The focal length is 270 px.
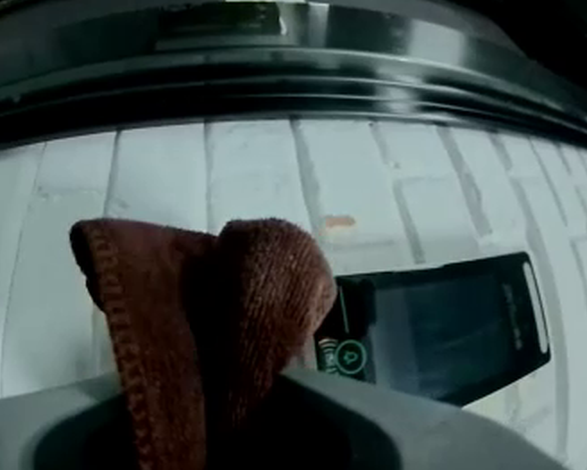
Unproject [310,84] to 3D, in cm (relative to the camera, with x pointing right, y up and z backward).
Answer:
(1.5, 10.1, -17.3)

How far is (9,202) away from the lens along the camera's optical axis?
119 mm

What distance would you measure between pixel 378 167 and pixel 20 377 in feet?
0.854

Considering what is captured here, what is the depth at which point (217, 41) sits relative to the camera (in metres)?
0.147

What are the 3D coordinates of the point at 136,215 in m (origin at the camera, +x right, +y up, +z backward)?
(-0.090, 0.011, -0.140)

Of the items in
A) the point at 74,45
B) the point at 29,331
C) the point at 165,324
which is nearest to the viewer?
the point at 165,324

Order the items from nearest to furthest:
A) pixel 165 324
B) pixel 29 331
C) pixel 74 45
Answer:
pixel 165 324 → pixel 29 331 → pixel 74 45

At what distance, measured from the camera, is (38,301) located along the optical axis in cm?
10.9

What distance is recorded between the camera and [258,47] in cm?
15.1

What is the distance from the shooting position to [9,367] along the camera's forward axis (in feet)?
0.301

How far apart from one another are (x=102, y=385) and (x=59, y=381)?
0.079m

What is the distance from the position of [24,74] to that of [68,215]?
4.64 inches

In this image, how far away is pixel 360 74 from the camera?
0.577 ft

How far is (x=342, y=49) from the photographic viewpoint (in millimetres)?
165

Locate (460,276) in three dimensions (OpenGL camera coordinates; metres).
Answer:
(0.090, -0.022, -0.142)

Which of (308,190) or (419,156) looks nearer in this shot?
(308,190)

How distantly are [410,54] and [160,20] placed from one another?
0.616ft

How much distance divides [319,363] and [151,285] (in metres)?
0.077

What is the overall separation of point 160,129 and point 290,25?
121mm

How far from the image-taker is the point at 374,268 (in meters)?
0.160

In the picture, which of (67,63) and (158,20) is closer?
(67,63)

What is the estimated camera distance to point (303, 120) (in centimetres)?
18.7

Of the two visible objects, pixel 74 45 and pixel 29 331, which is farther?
pixel 74 45
